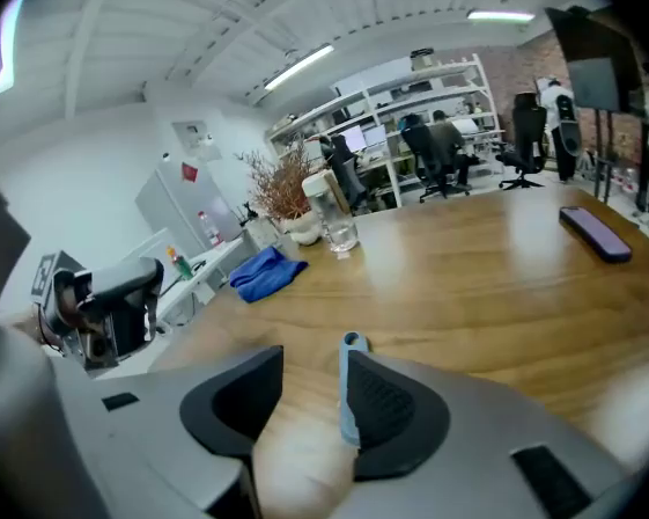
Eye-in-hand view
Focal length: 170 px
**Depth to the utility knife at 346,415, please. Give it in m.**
0.116m

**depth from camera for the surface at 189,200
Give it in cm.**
114.1cm

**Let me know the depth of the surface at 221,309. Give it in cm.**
36.6cm

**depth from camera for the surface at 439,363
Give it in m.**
0.130m

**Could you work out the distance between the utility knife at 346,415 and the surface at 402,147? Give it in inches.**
129.5in

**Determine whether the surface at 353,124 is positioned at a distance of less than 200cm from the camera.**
no

